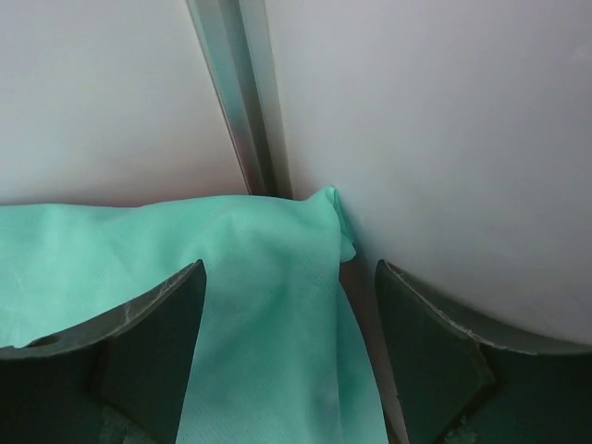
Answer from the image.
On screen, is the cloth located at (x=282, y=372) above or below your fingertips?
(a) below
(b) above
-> (a) below
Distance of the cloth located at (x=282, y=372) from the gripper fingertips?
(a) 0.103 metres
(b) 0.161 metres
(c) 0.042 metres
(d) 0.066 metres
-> (c) 0.042 metres
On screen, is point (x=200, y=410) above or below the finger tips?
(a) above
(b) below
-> (b) below
